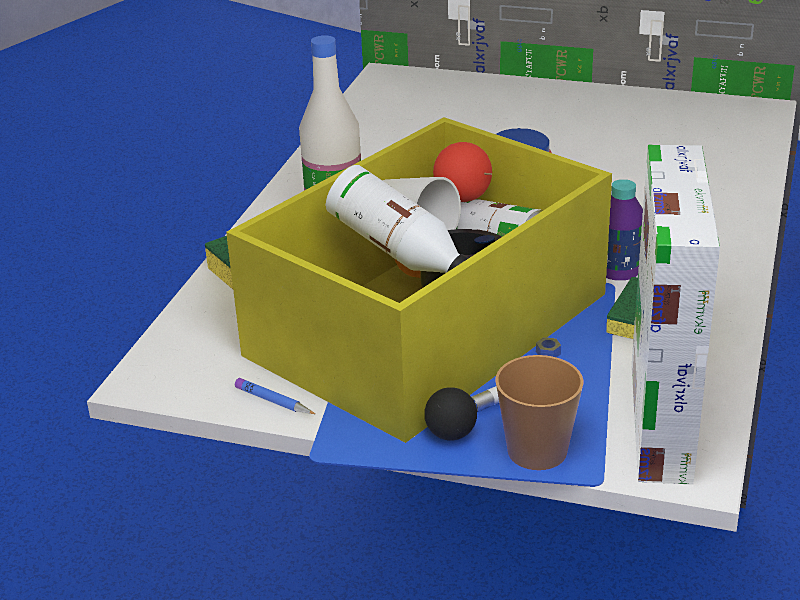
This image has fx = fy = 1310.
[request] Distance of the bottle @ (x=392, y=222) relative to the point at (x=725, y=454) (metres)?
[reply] My estimate is 0.44 meters.
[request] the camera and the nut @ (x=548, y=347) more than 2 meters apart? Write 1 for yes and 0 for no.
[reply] 0
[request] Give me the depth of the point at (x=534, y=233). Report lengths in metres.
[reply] About 1.47 meters.
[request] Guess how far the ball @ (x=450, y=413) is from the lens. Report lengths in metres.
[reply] Maybe 1.38 meters.
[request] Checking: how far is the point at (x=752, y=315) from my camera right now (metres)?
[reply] It's 1.60 meters away.
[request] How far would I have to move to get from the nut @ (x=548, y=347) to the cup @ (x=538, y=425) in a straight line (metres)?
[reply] The distance is about 0.24 meters.
